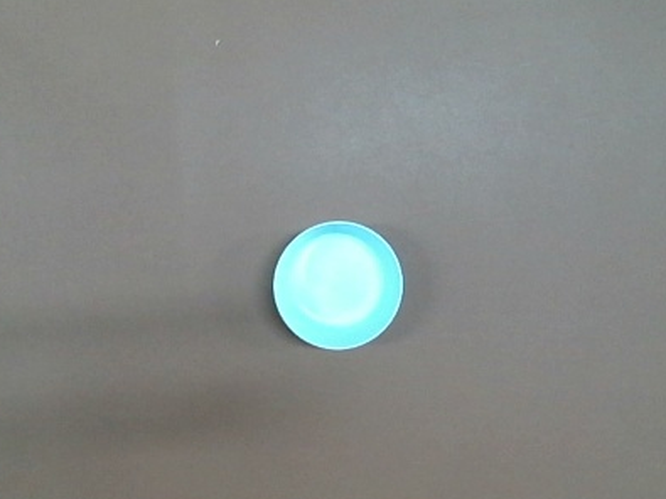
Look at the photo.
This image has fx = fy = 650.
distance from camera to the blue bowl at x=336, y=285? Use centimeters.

63.2 centimetres.

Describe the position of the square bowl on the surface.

The bowl is round, not square; it's near the centre

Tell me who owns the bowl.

Can't tell from the photo

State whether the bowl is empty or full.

Empty

